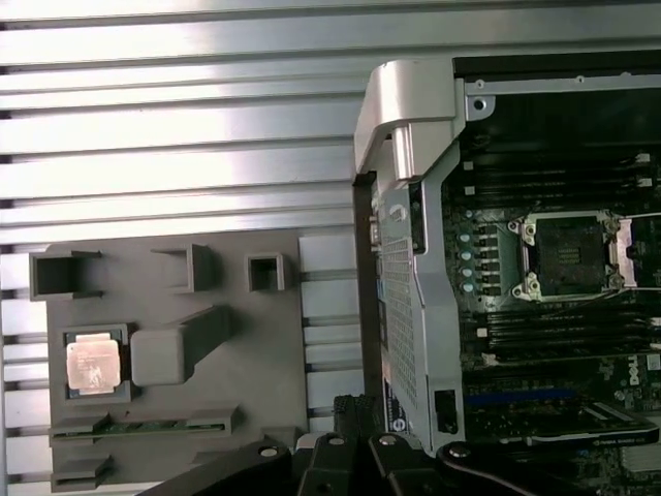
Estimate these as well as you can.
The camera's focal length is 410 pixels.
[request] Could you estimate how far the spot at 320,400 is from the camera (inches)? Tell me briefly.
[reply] Estimated at 14.0 inches.
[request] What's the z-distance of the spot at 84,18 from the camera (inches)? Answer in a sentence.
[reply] The spot at 84,18 sits about 14.3 inches away.
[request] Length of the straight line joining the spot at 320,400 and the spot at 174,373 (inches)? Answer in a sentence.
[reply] The distance is about 6.9 inches.
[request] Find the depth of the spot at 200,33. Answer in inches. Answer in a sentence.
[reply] I'd say 14.3 inches.
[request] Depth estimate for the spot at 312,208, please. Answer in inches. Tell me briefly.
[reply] About 14.3 inches.
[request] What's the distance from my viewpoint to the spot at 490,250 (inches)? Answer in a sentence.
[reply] The camera is 13.5 inches from the spot at 490,250.
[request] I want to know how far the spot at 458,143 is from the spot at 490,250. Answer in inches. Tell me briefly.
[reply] Approximately 6.3 inches.
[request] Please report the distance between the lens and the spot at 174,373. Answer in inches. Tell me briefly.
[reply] About 8.4 inches.
